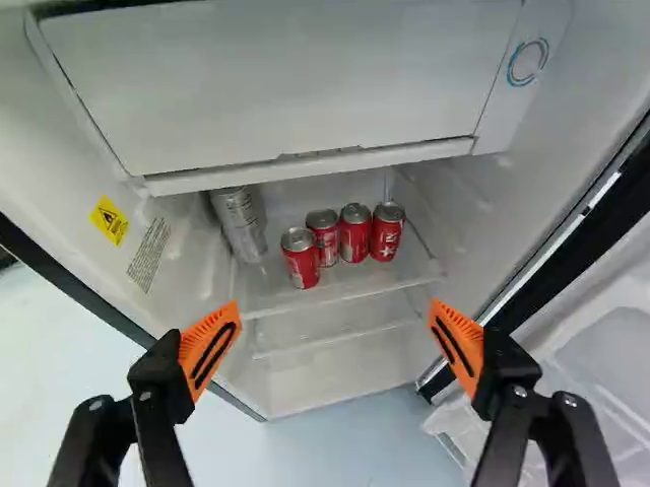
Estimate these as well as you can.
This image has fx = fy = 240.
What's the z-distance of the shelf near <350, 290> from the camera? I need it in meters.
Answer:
Its depth is about 0.436 m.
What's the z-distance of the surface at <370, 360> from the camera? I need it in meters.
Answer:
Its depth is about 0.708 m.
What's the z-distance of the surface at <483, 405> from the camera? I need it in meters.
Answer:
Its depth is about 0.116 m.
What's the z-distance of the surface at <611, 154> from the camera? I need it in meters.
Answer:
Its depth is about 0.190 m.
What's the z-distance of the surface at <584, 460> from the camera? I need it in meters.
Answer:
Its depth is about 0.078 m.
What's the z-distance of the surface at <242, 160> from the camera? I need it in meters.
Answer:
Its depth is about 0.218 m.
